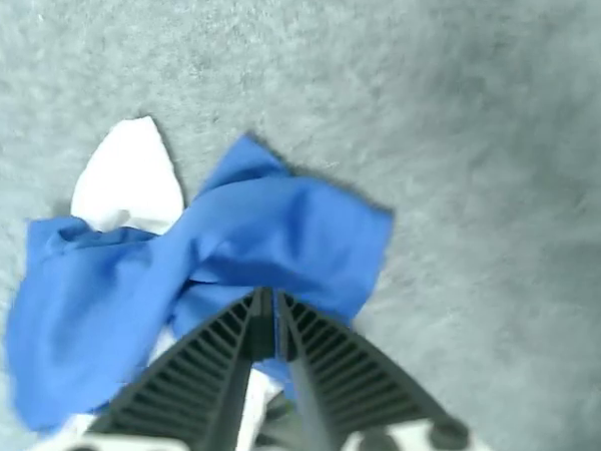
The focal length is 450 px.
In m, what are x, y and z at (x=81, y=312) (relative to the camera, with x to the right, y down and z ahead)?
(-0.117, 0.046, 0.242)

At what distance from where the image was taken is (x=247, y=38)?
287 millimetres

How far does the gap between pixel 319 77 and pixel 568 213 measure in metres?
0.163

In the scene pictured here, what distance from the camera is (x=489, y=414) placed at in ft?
0.859

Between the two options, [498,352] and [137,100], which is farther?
[137,100]

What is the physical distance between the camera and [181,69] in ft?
0.977

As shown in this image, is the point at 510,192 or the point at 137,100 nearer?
the point at 510,192

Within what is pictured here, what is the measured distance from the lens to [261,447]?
26.3cm

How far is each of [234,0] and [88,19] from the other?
107 millimetres

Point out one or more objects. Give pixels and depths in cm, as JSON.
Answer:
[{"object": "white shirt", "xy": [128, 175], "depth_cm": 28.7}, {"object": "crumpled blue shirt", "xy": [272, 237], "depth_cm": 25.4}]

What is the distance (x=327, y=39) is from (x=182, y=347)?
0.748 feet

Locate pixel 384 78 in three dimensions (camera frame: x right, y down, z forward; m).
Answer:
(0.050, -0.088, 0.270)

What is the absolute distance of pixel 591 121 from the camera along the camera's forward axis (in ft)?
0.811

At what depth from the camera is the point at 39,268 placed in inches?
9.95

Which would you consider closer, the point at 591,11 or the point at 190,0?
the point at 591,11

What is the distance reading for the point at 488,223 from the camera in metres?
0.260

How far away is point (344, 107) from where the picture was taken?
0.903ft

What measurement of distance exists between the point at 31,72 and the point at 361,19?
0.769ft
